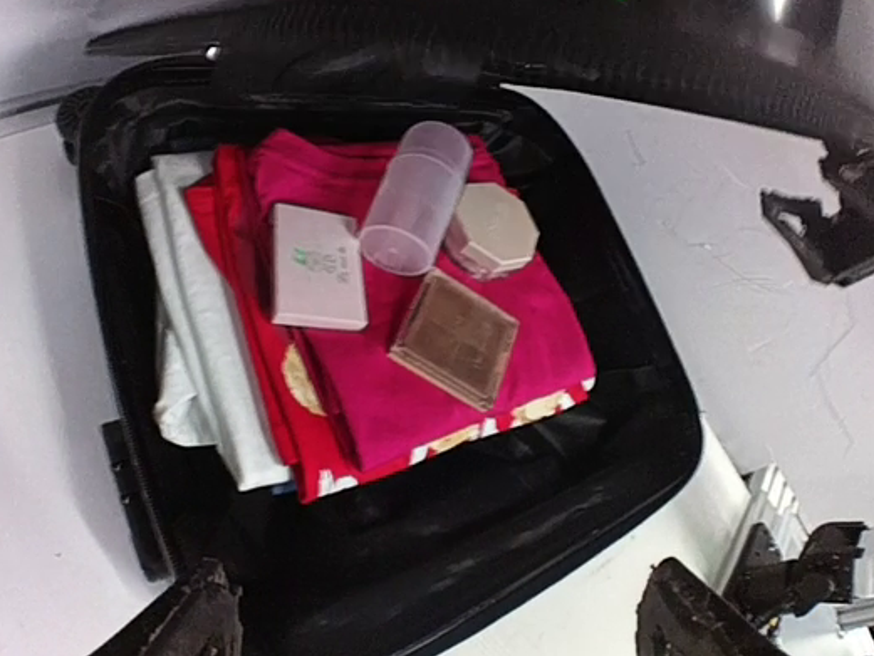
Would a 3 centimetres gap between the fingers be too small for the brown square case seen at <453, 341>? Yes.
From the camera's view, to reach the small white box seen at <319, 265>, which way must the hexagonal compact travel horizontally? Left.
Which direction, right or left, gets the brown square case seen at <453, 341> over to the small white box seen at <319, 265>? Left.
Toward the hexagonal compact in the image: is the brown square case seen at <453, 341> moved up or down? Up.
